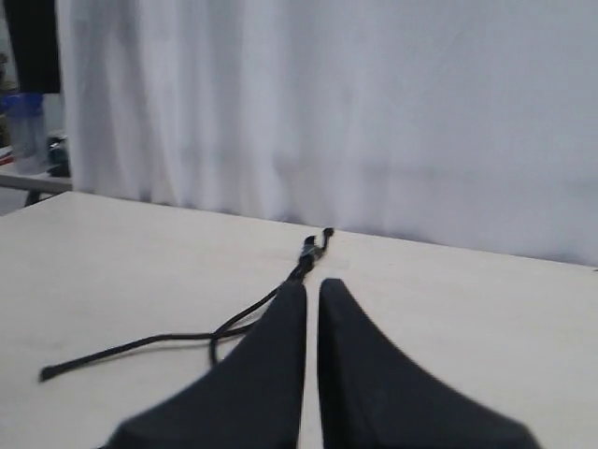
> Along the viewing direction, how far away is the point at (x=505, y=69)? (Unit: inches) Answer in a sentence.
The camera is separated from the point at (x=505, y=69) by 23.7 inches.
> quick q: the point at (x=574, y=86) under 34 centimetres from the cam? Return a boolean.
False
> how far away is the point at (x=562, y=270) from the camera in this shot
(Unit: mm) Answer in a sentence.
From the viewpoint of this photo, the point at (x=562, y=270) is 645 millimetres away.
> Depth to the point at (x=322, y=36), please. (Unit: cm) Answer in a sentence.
The distance between the lens and the point at (x=322, y=36) is 66.9 centimetres.
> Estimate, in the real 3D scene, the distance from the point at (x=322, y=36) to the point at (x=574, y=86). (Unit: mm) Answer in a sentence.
The straight-line distance between the point at (x=322, y=36) and the point at (x=574, y=86) is 335 millimetres.
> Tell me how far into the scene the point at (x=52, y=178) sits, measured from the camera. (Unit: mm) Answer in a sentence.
In camera coordinates, the point at (x=52, y=178) has a depth of 1126 millimetres.
